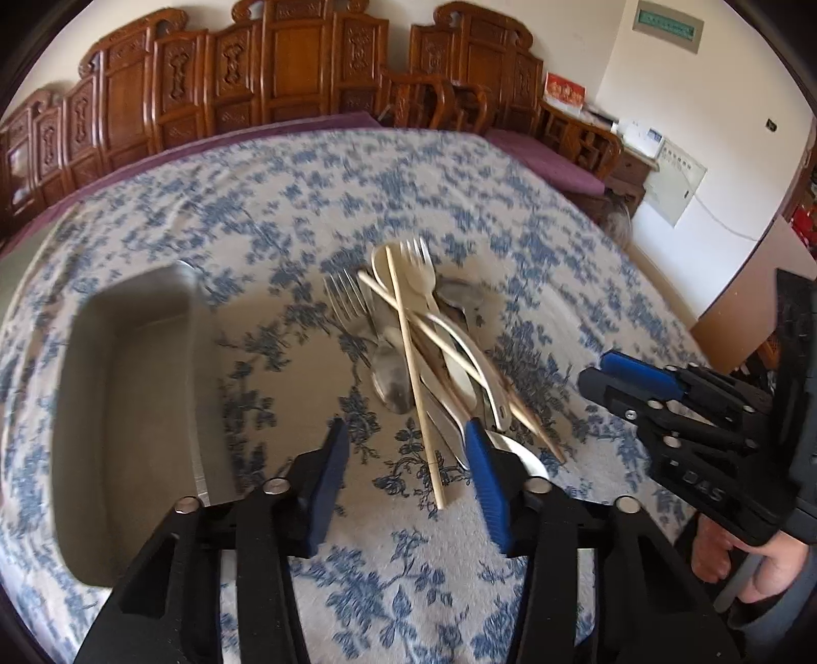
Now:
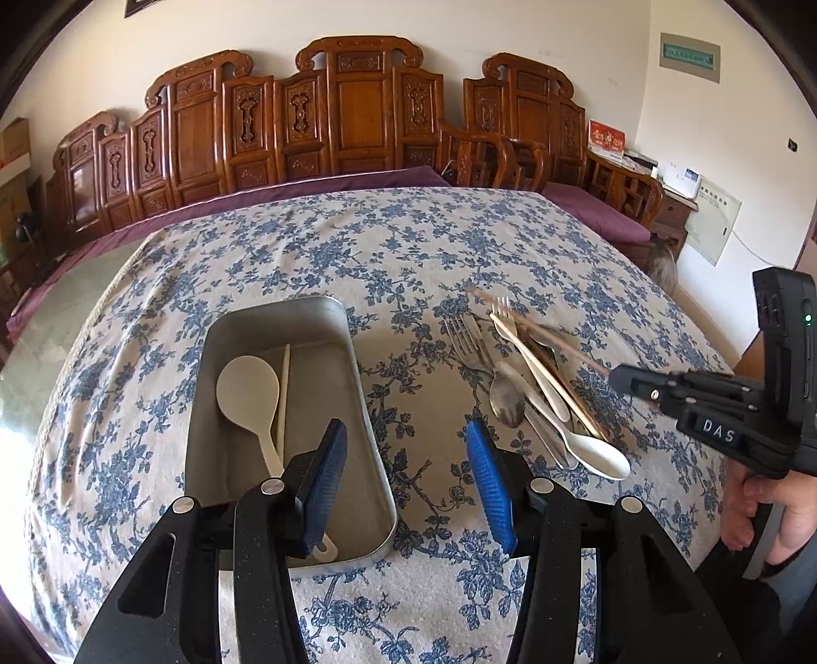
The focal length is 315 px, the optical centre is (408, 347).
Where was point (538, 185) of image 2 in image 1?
[480, 129]
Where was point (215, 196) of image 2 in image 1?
[143, 158]
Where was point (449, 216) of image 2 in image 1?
[367, 158]
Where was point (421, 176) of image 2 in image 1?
[354, 122]
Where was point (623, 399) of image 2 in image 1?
[557, 375]
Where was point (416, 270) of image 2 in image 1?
[311, 219]
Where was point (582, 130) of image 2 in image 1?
[539, 81]
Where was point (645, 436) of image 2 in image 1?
[583, 423]
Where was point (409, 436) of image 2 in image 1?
[269, 427]
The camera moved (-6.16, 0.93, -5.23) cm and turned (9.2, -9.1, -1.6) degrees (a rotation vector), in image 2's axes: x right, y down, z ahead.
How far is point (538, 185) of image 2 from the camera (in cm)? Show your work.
Same point in image 1: (480, 129)
Lens distortion: too large to triangulate
Depth by eye ≈ 79.5 cm
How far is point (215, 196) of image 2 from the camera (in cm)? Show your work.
Same point in image 1: (143, 158)
Lens distortion: too large to triangulate
Depth by eye ≈ 102.5 cm
